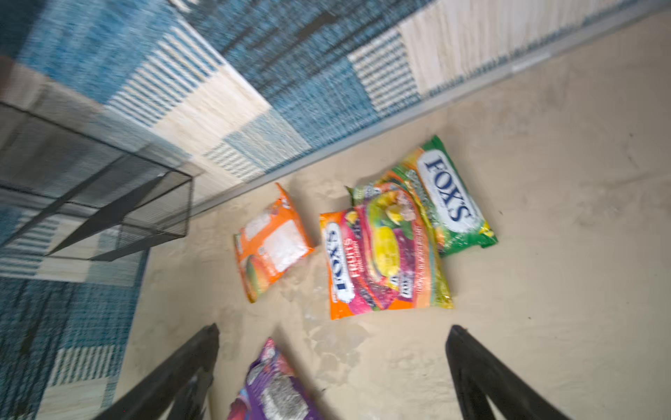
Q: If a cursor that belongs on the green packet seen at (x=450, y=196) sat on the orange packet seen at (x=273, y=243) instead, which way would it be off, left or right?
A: left
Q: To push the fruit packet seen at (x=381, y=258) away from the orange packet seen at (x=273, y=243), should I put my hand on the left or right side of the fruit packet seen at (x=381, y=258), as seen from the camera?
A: left
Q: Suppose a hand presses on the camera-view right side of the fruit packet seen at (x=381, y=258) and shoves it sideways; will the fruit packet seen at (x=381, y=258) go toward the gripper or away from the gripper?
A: toward the gripper
